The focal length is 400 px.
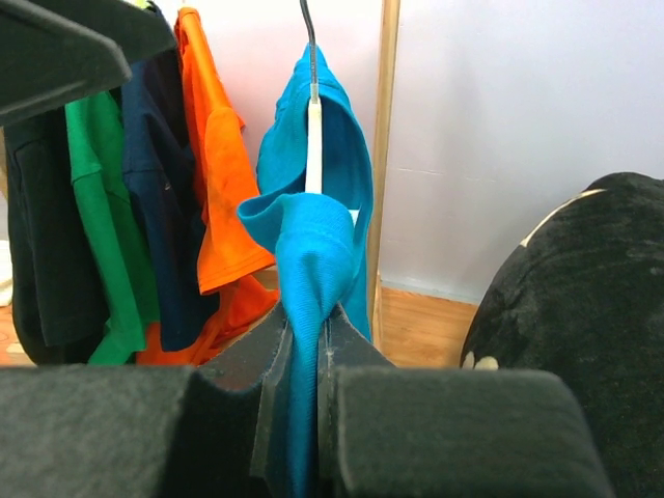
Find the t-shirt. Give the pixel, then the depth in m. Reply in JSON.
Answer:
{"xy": [311, 259], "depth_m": 0.113}

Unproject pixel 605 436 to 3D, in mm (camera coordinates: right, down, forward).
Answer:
(177, 121, 255)

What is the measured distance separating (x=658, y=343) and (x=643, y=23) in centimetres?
44.0

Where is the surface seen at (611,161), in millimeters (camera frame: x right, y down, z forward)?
(421, -127, 594)

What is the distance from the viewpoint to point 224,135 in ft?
1.081

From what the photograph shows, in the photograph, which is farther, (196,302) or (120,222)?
(196,302)

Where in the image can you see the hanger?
[313,135]

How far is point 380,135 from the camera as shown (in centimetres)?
48.7

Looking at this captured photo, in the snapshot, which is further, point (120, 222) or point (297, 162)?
point (120, 222)

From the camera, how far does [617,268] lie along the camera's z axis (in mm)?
364

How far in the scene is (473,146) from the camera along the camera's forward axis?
0.646 meters

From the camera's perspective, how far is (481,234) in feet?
2.368

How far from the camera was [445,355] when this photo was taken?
0.659 metres

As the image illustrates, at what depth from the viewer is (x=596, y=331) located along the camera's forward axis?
1.047ft

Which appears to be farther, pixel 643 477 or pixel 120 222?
pixel 120 222

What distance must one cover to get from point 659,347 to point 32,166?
1.625 ft

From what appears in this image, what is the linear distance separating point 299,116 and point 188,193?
23.0 cm

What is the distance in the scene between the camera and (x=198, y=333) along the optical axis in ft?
1.469

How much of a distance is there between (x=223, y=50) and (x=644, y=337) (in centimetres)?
69.9
